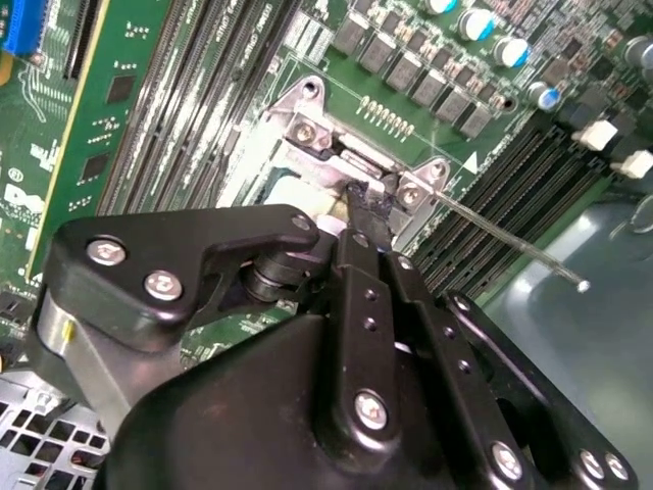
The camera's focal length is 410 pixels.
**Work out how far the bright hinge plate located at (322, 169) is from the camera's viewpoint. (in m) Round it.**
The depth is 0.15 metres.

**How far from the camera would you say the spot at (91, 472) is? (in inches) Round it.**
I'd say 9 inches.

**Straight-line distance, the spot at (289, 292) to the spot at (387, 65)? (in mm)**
Estimated: 80 millimetres.

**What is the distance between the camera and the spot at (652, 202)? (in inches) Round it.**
Close to 6 inches.

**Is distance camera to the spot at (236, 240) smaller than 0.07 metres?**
No

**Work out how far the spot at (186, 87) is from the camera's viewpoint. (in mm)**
136 millimetres, roughly.

